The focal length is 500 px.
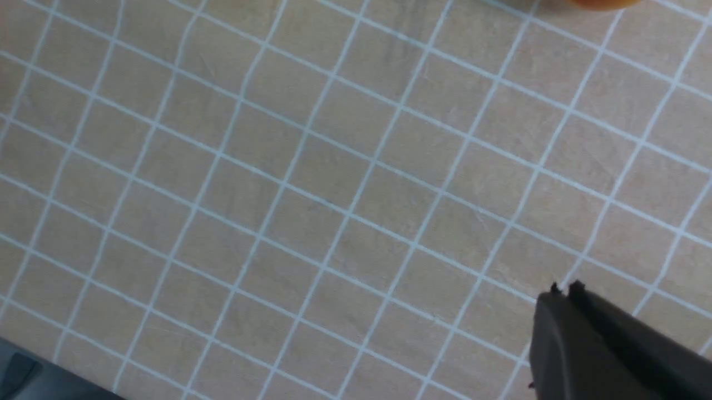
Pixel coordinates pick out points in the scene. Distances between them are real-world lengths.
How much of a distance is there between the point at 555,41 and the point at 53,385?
42.4 centimetres

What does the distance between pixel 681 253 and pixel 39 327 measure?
0.443 m

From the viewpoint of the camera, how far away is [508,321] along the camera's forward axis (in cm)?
32.7

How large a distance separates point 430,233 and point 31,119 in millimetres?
295

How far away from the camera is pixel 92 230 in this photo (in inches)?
14.27

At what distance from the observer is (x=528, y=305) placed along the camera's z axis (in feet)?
1.065

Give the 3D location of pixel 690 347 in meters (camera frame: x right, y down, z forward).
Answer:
(0.201, 0.086, 0.314)

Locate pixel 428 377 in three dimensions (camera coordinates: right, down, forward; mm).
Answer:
(41, 112, 337)

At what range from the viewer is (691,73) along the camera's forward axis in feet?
0.987

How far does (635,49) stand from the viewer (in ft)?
0.998

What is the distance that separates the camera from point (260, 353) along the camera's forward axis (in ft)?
1.154

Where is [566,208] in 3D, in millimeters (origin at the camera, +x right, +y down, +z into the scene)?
(125, -1, 317)

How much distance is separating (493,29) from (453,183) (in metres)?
0.098

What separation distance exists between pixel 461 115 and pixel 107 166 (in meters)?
0.248

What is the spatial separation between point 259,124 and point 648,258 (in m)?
0.262

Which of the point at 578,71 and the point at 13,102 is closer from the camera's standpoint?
the point at 578,71

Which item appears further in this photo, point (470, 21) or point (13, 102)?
point (13, 102)

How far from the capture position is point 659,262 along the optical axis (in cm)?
31.2

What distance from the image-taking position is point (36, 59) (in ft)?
1.183

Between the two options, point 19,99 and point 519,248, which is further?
point 19,99

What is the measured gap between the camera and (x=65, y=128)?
0.360 meters
